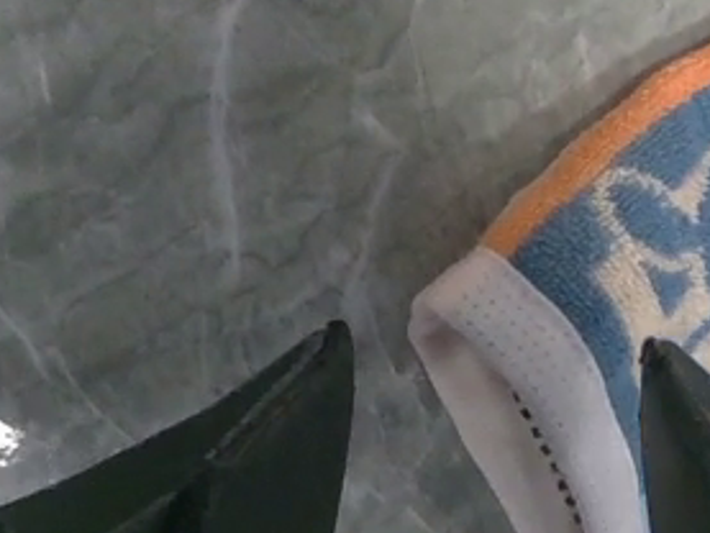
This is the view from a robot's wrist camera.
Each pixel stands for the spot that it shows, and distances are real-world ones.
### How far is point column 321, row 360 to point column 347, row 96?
6.2 centimetres

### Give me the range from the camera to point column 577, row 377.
16.6 centimetres

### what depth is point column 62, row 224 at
17.2 centimetres

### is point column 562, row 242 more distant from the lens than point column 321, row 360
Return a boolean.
True

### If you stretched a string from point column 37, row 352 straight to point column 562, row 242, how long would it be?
8.9 centimetres

